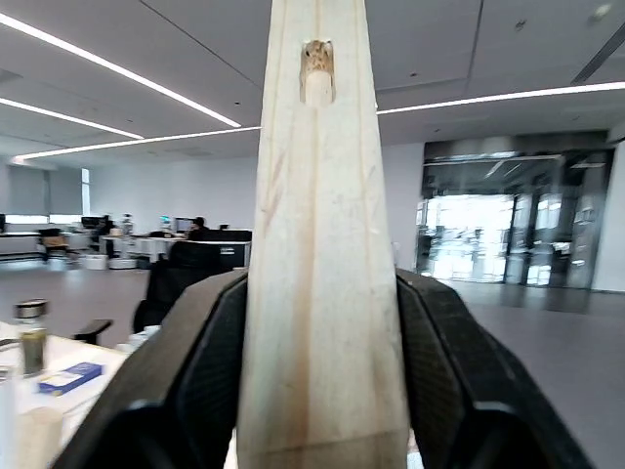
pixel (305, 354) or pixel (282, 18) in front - pixel (305, 354)
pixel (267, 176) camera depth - 89 mm
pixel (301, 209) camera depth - 85 mm
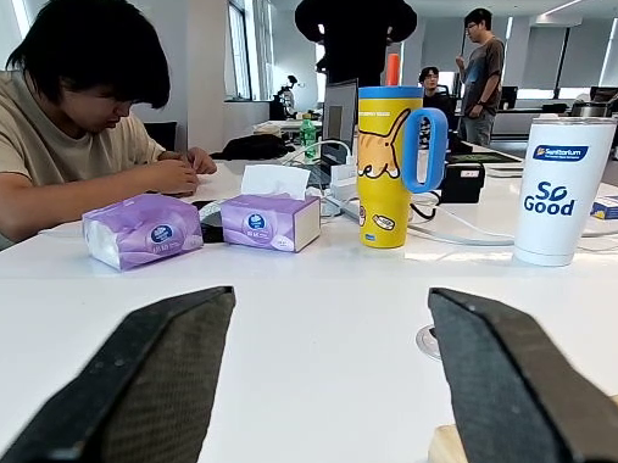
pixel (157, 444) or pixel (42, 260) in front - pixel (157, 444)
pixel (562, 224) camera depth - 430 mm
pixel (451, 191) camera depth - 748 mm
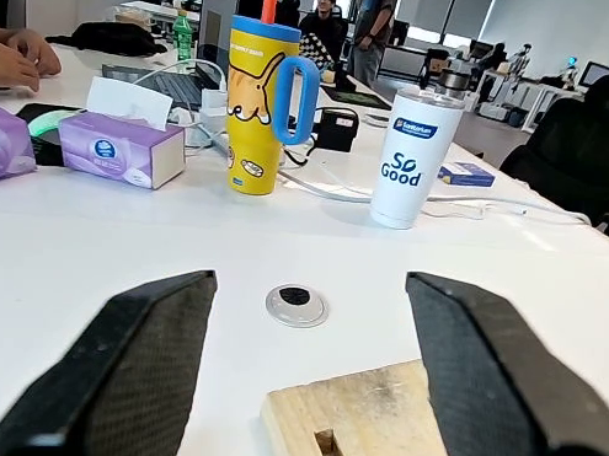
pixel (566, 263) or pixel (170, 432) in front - pixel (170, 432)
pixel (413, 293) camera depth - 95 mm
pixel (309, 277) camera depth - 364 mm
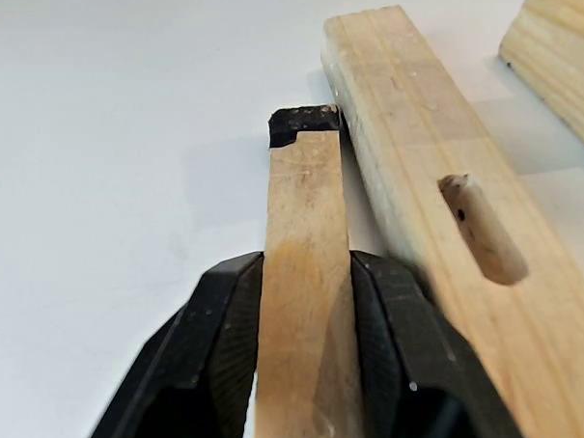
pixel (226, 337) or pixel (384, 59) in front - pixel (226, 337)
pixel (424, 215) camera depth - 92 mm
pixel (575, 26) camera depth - 126 mm
